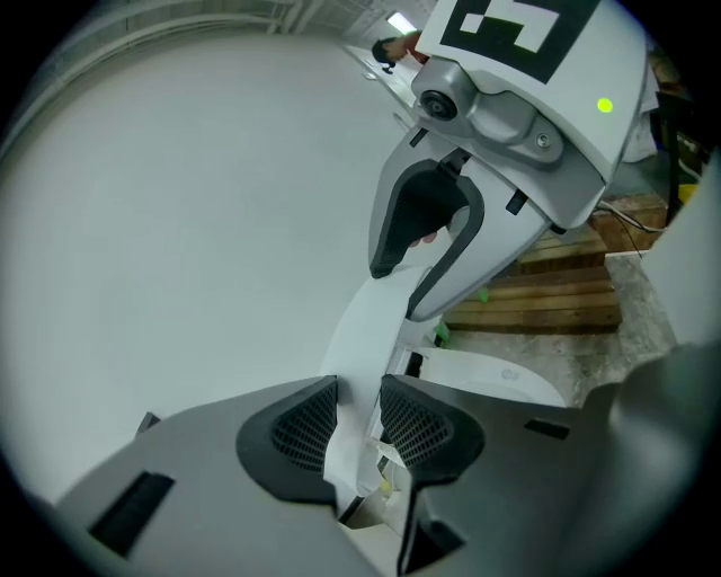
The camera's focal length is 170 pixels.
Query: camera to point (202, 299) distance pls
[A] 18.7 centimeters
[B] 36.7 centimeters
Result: [B] 36.7 centimeters
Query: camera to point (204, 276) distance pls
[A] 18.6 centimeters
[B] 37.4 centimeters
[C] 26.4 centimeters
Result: [B] 37.4 centimeters
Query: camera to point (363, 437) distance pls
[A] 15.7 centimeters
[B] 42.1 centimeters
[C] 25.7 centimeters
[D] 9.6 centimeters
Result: [D] 9.6 centimeters
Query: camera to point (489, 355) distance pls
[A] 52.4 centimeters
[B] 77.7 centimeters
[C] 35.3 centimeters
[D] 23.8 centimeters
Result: [B] 77.7 centimeters
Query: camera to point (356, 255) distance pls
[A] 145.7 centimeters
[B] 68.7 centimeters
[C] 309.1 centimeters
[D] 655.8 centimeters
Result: [B] 68.7 centimeters
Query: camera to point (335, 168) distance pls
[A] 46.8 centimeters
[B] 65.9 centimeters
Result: [B] 65.9 centimeters
